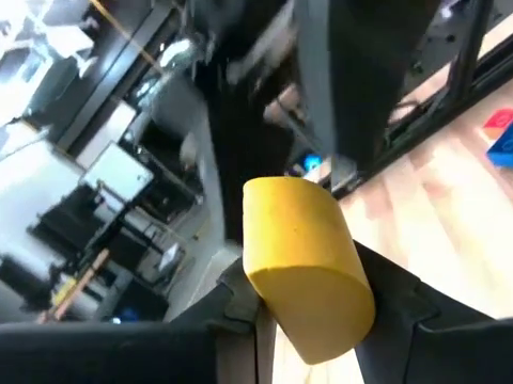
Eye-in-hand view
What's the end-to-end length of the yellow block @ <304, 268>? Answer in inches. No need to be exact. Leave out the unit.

2

